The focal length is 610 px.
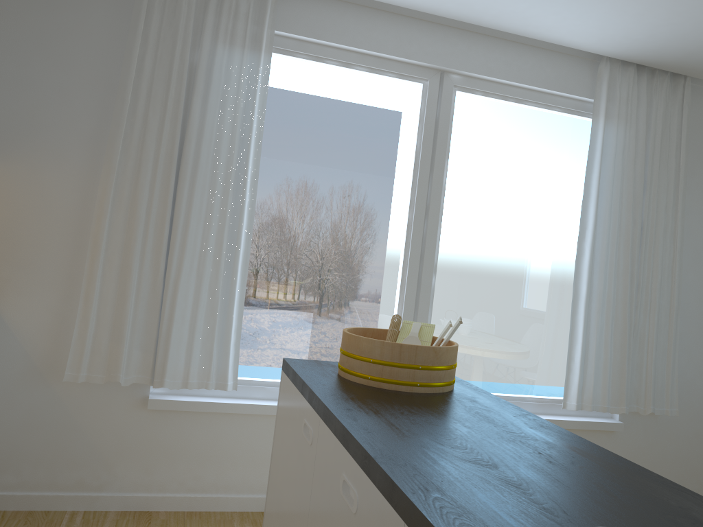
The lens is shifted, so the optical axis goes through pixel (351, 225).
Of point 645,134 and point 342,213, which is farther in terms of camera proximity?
point 645,134

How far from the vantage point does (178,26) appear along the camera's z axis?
2974 mm

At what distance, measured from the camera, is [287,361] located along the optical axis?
2.04 m

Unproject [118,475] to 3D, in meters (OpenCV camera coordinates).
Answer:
(-1.12, 1.20, 2.91)

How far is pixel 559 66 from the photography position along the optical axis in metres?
3.64

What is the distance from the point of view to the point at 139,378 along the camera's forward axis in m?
2.86

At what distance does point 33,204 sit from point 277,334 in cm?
134

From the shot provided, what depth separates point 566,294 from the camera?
3716mm

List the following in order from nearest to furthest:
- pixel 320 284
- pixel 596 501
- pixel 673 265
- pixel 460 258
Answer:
pixel 596 501 < pixel 320 284 < pixel 460 258 < pixel 673 265

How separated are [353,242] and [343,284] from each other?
0.24 m

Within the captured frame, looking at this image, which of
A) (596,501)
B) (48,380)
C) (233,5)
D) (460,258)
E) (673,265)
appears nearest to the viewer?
(596,501)

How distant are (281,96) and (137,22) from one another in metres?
0.79

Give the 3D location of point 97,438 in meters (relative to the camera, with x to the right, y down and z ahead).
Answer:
(-1.21, 1.01, 2.89)

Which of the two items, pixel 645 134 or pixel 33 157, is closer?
pixel 33 157

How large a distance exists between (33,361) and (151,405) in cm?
58

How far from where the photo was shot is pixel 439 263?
349 cm

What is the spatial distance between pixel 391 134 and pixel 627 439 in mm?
2346

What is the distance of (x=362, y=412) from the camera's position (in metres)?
1.47

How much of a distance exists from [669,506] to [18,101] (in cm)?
296

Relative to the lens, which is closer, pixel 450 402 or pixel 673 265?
pixel 450 402

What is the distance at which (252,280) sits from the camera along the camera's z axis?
126 inches

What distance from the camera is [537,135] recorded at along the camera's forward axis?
3.69m

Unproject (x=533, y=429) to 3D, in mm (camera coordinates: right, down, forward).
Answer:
(449, 505, 1497)
